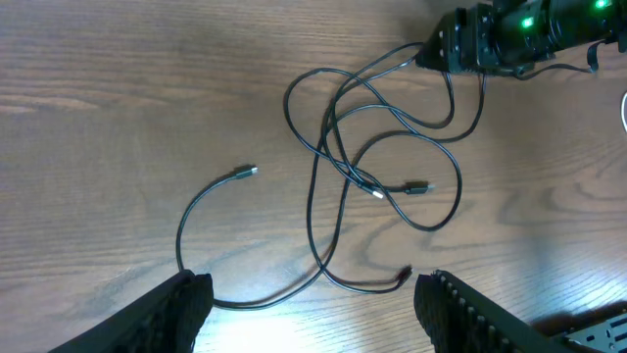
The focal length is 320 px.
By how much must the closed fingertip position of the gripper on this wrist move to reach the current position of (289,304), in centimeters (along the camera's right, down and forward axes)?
(-3.1, 11.9, 28.4)

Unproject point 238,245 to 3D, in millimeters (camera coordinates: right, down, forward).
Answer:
(-91, 81, 375)

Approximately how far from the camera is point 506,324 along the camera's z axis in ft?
0.209

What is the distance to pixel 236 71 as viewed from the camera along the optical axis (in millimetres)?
410

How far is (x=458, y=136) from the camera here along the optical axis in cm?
48.4

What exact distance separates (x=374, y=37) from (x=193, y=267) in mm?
401

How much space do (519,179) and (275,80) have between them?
0.406 metres

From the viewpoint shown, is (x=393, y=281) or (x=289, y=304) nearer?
(x=289, y=304)

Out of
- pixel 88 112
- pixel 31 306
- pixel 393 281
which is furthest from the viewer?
pixel 393 281

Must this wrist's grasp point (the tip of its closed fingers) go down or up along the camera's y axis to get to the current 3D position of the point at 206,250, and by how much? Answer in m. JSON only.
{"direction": "down", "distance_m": 0.051}

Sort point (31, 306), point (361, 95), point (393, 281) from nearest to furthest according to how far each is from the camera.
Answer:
1. point (31, 306)
2. point (393, 281)
3. point (361, 95)

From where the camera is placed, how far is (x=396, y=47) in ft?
1.578

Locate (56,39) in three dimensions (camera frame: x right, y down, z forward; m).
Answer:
(-0.298, -0.157, 0.361)

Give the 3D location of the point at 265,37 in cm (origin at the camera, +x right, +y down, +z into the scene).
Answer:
(-6.9, -18.7, 42.8)

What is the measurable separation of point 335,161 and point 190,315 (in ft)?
1.130

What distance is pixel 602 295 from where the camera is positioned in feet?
1.655

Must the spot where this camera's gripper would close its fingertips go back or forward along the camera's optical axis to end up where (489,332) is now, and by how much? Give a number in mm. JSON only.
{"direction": "back", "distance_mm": 30}

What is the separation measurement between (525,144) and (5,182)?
69.3 cm

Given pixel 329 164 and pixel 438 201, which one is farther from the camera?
pixel 438 201

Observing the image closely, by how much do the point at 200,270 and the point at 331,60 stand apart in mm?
323

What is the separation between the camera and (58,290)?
0.322 metres

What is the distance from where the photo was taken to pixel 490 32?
0.336 metres

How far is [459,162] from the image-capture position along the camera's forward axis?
476 mm

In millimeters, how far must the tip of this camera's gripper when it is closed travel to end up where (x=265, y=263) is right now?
299

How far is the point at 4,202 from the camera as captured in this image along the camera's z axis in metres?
0.323

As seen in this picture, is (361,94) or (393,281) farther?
(361,94)

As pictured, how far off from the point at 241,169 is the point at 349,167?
0.138 m
